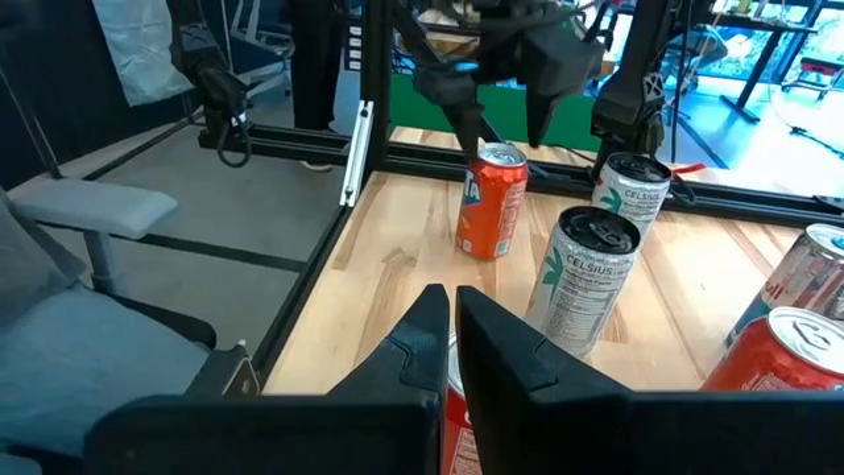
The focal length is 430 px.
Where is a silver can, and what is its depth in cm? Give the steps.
Position in the image: (634, 178)
Edges: (600, 175), (660, 205)
Apparent size = √((660 − 600)² + (205 − 175)²) = 67 px
Actual size ≈ 5.7 cm
Distance from the camera = focal length × actual size ÷ apparent size = 430 × 5.7 ÷ 67 = 36.6 cm
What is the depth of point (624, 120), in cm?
55.3
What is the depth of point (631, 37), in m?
0.518
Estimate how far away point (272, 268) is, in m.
1.727
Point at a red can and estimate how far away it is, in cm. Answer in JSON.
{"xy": [783, 356], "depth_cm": 25.7}
